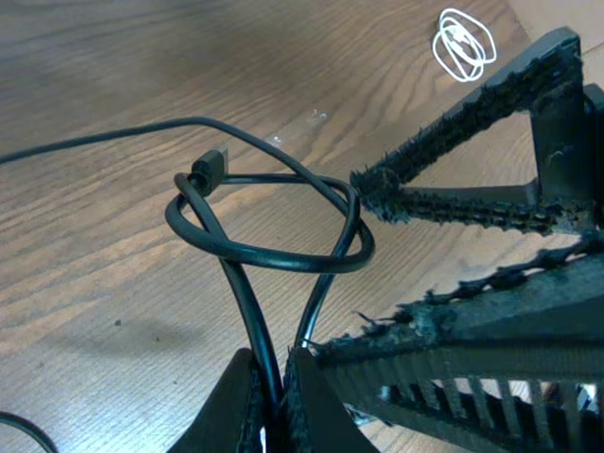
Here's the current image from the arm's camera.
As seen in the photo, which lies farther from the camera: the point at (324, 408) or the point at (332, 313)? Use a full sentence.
Between the point at (324, 408) and the point at (332, 313), the greater distance from the camera belongs to the point at (332, 313).

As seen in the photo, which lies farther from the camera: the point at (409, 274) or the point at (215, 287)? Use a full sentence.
Between the point at (409, 274) and the point at (215, 287), the greater distance from the camera belongs to the point at (409, 274).

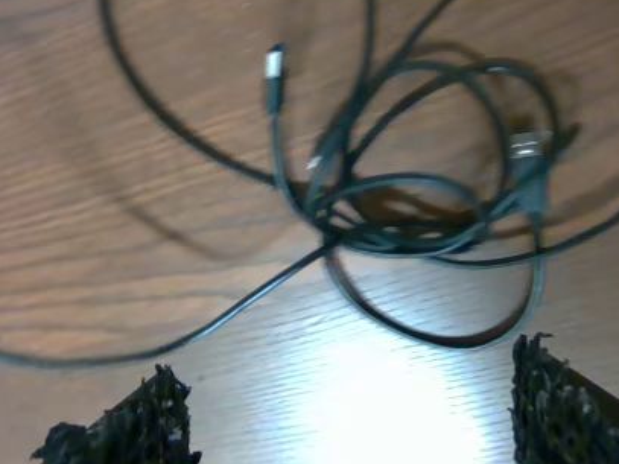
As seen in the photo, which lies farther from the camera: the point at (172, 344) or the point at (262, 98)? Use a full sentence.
Between the point at (172, 344) and the point at (262, 98), the greater distance from the camera belongs to the point at (172, 344).

